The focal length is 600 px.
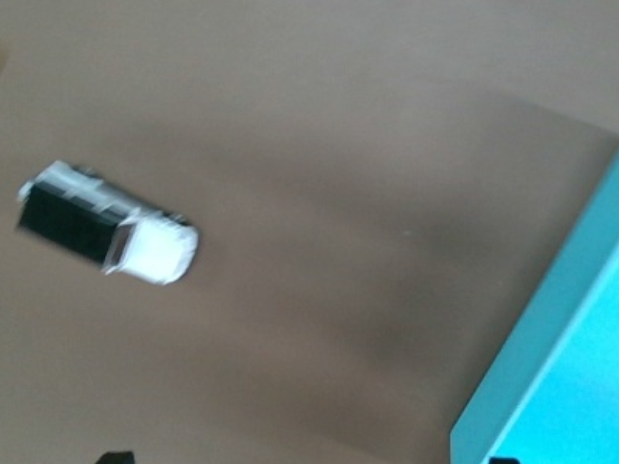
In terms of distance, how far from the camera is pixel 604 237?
404 mm

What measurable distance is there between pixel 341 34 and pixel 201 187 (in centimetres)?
16.2

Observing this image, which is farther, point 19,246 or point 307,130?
point 19,246

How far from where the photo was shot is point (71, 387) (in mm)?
550

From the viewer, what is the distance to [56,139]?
49.3cm

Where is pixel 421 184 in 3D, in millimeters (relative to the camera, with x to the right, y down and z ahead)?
(89, -37, 472)

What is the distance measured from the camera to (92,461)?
0.569m

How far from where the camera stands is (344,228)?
48.7 cm

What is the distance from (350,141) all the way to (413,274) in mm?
121

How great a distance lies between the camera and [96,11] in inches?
18.31

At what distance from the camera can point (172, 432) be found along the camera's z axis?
1.810 feet

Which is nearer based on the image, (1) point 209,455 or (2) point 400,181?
(2) point 400,181

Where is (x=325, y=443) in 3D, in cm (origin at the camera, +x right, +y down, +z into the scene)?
(1.5, 19.2, 53.8)

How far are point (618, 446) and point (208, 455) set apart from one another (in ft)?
1.222

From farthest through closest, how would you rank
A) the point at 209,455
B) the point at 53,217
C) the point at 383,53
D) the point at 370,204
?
1. the point at 209,455
2. the point at 370,204
3. the point at 383,53
4. the point at 53,217

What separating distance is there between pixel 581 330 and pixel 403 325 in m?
0.150

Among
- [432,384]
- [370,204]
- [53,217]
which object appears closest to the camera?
[53,217]

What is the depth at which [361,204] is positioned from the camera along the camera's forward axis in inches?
18.92

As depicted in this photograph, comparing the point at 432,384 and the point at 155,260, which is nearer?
the point at 155,260

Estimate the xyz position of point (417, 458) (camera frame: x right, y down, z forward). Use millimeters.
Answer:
(98, 207, 533)

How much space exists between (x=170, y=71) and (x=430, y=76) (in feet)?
0.649

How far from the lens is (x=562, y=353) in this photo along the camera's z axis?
1.612 feet

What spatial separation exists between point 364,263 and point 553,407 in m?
0.211
